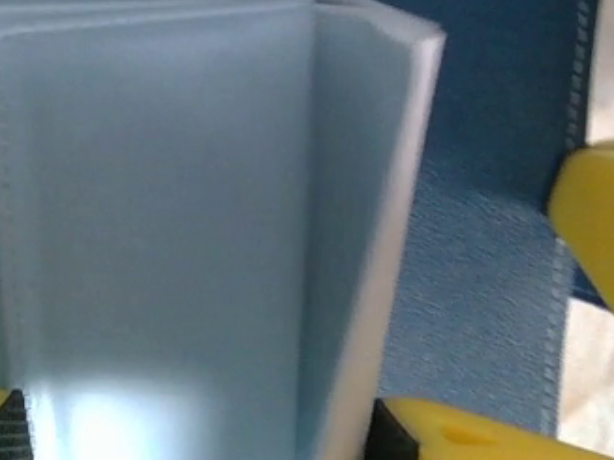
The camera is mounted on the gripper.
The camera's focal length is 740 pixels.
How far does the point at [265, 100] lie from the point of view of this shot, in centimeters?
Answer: 10.7 centimeters
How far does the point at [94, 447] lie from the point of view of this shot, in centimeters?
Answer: 10.7 centimeters
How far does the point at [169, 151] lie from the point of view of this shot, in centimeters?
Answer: 9.9 centimeters
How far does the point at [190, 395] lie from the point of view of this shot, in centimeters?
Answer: 11.4 centimeters
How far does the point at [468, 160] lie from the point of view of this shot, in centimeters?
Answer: 14.1 centimeters
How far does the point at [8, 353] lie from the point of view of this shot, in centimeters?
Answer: 9.4 centimeters
